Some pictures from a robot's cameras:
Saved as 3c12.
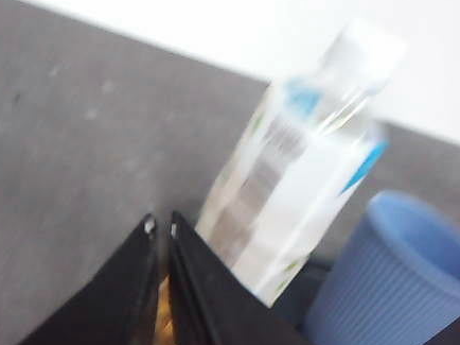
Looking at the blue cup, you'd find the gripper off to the left in this shot.
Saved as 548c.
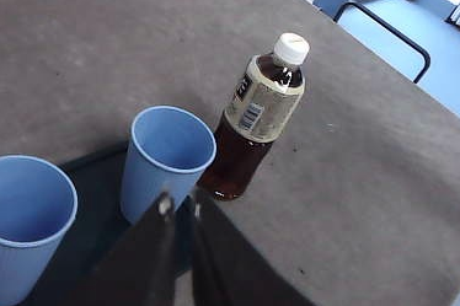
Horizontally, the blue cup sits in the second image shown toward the left.
